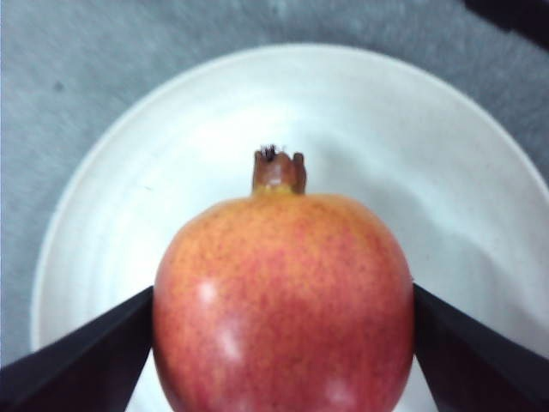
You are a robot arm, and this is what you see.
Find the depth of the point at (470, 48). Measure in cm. Relative to the camera, the point at (470, 48) sits at a depth of 17 cm.
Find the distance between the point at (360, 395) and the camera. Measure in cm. The point at (360, 395) is at a depth of 9 cm.
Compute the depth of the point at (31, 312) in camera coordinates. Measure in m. The camera sees the point at (31, 312) at a depth of 0.19 m.
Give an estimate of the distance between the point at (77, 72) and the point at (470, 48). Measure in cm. Taking depth into account, the point at (77, 72) and the point at (470, 48) are 19 cm apart.
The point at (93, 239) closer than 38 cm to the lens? Yes.
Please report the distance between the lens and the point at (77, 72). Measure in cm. The point at (77, 72) has a depth from the camera of 20 cm.
